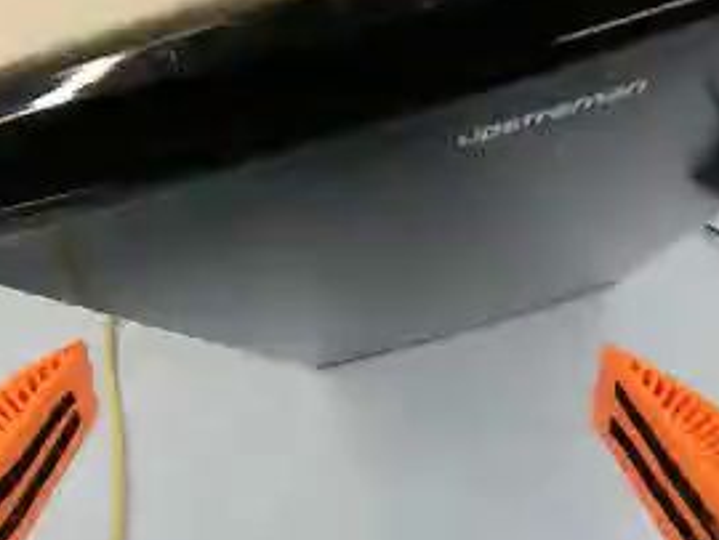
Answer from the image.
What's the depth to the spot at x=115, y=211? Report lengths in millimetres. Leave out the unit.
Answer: 215
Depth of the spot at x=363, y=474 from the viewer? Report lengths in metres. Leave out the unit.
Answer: 0.916
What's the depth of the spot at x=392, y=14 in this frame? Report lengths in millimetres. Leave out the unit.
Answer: 181
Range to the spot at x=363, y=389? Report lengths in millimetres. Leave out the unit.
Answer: 936
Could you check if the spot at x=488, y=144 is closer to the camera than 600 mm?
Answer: yes
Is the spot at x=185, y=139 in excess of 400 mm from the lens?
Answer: no
